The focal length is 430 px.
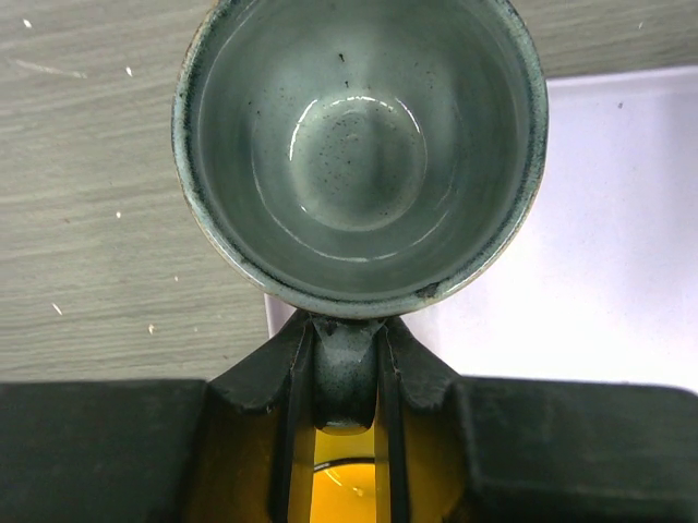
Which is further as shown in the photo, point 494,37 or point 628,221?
point 628,221

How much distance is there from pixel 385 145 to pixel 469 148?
0.024m

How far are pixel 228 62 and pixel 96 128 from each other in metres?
0.161

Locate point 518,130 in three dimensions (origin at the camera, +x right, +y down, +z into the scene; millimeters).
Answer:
(37, -29, 94)

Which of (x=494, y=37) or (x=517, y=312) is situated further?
(x=517, y=312)

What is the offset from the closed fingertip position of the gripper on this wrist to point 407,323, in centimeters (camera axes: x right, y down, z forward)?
(3.3, 1.4, 7.5)

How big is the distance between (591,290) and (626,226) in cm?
3.5

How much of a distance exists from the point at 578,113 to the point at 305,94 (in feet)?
0.478

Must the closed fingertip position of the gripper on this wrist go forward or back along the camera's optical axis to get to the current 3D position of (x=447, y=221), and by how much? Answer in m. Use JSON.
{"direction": "back", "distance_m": 0.040}

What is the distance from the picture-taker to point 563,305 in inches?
8.51

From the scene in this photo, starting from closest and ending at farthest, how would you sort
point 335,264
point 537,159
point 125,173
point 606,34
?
point 537,159 < point 335,264 < point 606,34 < point 125,173

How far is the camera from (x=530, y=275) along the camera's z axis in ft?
0.703

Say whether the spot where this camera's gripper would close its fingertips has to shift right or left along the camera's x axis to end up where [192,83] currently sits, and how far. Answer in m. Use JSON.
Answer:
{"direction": "left", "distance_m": 0.031}

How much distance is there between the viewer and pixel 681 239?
20.5 cm

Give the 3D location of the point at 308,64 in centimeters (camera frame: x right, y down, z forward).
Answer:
(-1.1, -5.1, 11.0)

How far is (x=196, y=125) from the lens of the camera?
0.092 metres

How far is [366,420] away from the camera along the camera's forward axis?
11.4cm

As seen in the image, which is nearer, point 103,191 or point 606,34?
point 606,34

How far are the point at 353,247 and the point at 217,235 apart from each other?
0.040m

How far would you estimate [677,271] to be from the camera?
0.208 metres

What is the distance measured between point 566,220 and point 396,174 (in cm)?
12.7

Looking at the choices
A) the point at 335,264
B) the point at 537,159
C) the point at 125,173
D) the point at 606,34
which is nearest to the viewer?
the point at 537,159

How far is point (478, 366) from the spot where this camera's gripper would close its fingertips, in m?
0.111

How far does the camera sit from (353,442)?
9.21 inches

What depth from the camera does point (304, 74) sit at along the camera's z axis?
0.366 ft

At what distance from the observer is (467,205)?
0.106 meters

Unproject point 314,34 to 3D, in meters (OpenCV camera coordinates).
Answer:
(-0.009, -0.057, 0.105)
